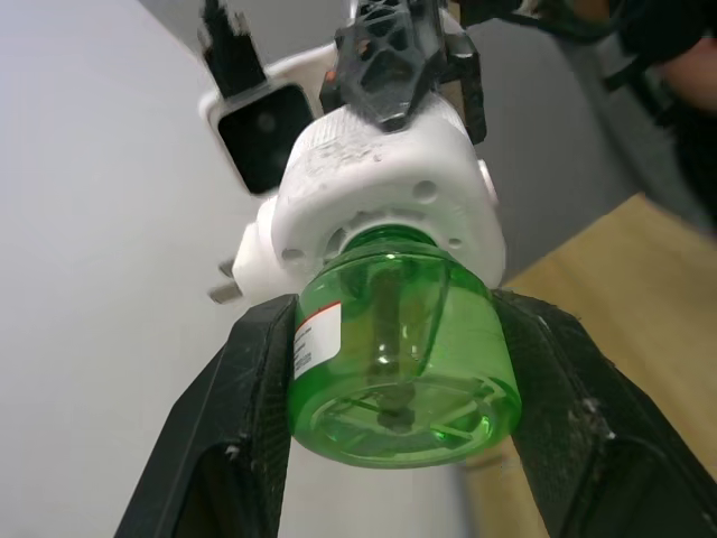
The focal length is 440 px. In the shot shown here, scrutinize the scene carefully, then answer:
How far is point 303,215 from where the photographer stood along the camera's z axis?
9.8 cm

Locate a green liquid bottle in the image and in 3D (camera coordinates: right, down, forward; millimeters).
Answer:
(399, 358), at (7, 14, 69)

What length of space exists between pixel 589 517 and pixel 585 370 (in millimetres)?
22

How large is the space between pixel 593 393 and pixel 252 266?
0.312 feet

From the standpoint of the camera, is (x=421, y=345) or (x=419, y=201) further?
(x=419, y=201)

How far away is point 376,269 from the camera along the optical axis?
0.079 m

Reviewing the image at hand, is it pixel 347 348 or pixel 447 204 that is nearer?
pixel 347 348

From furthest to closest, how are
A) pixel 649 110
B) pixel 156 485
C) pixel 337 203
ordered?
pixel 649 110, pixel 337 203, pixel 156 485

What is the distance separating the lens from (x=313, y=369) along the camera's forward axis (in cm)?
7.3

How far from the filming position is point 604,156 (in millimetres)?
838

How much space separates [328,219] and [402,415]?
45 mm

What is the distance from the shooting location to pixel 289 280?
0.118m

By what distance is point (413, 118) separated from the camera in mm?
101

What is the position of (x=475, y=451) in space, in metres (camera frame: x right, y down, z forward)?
(0.023, 0.035, 0.084)

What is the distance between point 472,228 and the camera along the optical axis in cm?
10.2

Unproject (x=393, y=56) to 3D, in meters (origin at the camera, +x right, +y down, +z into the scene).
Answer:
(0.009, -0.052, 0.109)

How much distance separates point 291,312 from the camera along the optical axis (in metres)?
0.085

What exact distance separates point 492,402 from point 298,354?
34mm
